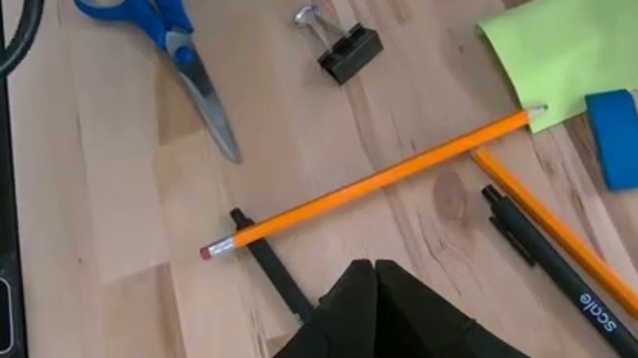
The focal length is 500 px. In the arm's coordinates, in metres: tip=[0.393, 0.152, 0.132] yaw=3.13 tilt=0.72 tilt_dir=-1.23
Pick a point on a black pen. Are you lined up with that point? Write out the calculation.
Black pen: pixel (554, 277)
Going straight down, the gripper lands at: (438, 319)
Error right in the picture ≈ 0.053 m
Error up in the picture ≈ 0.018 m
Picture right, in the arm's axes = (cos(yaw), sin(yaw)) = (cos(3.13), sin(3.13)) = (-1.000, 0.012)
Picture up, in the arm's axes = (-sin(yaw), cos(yaw)) = (-0.012, -1.000)
Move = error right × picture right + error up × picture up = 0.053 × (-1.000, 0.012) + 0.018 × (-0.012, -1.000) = (-0.053, -0.017) m
Goal = tip + move = (0.393, 0.152) + (-0.053, -0.017) = (0.340, 0.135) m
Distance to move = √((-0.053)² + (-0.017)²) = 0.056 m
Lined up (within 0.02 m)? 0.056 ≥ 0.02, so no
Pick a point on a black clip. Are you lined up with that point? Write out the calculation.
Black clip: pixel (346, 46)
Going straight down, the gripper lands at: (438, 319)
Error right in the picture ≈ -0.041 m
Error up in the picture ≈ 0.149 m
Picture right, in the arm's axes = (cos(yaw), sin(yaw)) = (cos(3.13), sin(3.13)) = (-1.000, 0.012)
Picture up, in the arm's axes = (-sin(yaw), cos(yaw)) = (-0.012, -1.000)
Move = error right × picture right + error up × picture up = -0.041 × (-1.000, 0.012) + 0.149 × (-0.012, -1.000) = (0.039, -0.149) m
Goal = tip + move = (0.393, 0.152) + (0.039, -0.149) = (0.432, 0.003) m
Distance to move = √(0.039² + (-0.149)²) = 0.154 m
Lined up (within 0.02 m)? 0.154 ≥ 0.02, so no
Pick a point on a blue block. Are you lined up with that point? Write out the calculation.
Blue block: pixel (620, 139)
Going straight down, the gripper lands at: (438, 319)
Error right in the picture ≈ 0.089 m
Error up in the picture ≈ 0.081 m
Picture right, in the arm's axes = (cos(yaw), sin(yaw)) = (cos(3.13), sin(3.13)) = (-1.000, 0.012)
Picture up, in the arm's axes = (-sin(yaw), cos(yaw)) = (-0.012, -1.000)
Move = error right × picture right + error up × picture up = 0.089 × (-1.000, 0.012) + 0.081 × (-0.012, -1.000) = (-0.090, -0.080) m
Goal = tip + move = (0.393, 0.152) + (-0.090, -0.080) = (0.303, 0.072) m
Distance to move = √((-0.090)² + (-0.080)²) = 0.120 m
Lined up (within 0.02 m)? 0.120 ≥ 0.02, so no
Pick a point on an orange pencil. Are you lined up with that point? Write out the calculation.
Orange pencil: pixel (368, 185)
Going straight down, the gripper lands at: (438, 319)
Error right in the picture ≈ -0.030 m
Error up in the picture ≈ 0.065 m
Picture right, in the arm's axes = (cos(yaw), sin(yaw)) = (cos(3.13), sin(3.13)) = (-1.000, 0.012)
Picture up, in the arm's axes = (-sin(yaw), cos(yaw)) = (-0.012, -1.000)
Move = error right × picture right + error up × picture up = -0.030 × (-1.000, 0.012) + 0.065 × (-0.012, -1.000) = (0.029, -0.065) m
Goal = tip + move = (0.393, 0.152) + (0.029, -0.065) = (0.422, 0.087) m
Distance to move = √(0.029² + (-0.065)²) = 0.071 m
Lined up (within 0.02 m)? 0.071 ≥ 0.02, so no
